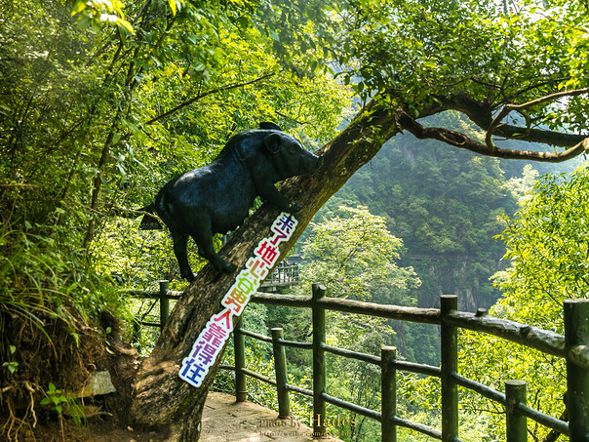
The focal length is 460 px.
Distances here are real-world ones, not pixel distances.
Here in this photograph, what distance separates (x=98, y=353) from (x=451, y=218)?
128 ft

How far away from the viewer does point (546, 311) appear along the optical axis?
7.57 m

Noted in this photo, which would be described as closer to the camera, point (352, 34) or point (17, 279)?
point (17, 279)

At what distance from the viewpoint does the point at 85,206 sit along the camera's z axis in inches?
93.3

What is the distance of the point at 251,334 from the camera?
4104mm

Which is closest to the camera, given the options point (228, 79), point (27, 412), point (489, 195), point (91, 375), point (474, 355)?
point (27, 412)

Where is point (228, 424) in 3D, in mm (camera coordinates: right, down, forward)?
(-505, 1569, 3578)

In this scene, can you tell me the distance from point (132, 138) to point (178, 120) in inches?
94.4

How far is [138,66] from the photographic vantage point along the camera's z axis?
2784mm

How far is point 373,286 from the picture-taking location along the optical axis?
69.6 feet

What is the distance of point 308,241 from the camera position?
1915 cm

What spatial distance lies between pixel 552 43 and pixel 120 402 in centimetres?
363

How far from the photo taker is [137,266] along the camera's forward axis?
21.0ft

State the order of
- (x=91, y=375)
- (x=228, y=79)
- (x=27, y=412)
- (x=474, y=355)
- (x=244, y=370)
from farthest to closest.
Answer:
(x=474, y=355)
(x=228, y=79)
(x=244, y=370)
(x=91, y=375)
(x=27, y=412)

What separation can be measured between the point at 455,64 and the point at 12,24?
106 inches

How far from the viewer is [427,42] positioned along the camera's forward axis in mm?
3571

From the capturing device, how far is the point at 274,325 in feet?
57.6

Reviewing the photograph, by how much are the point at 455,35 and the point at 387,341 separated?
18.7 m

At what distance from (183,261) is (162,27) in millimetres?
1468

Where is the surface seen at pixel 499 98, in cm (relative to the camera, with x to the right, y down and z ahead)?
(167, -100, 371)

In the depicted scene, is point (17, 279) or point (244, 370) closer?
point (17, 279)

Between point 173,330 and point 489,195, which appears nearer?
point 173,330

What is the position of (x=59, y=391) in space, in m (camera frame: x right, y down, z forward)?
(-1.04, 0.76, 2.08)
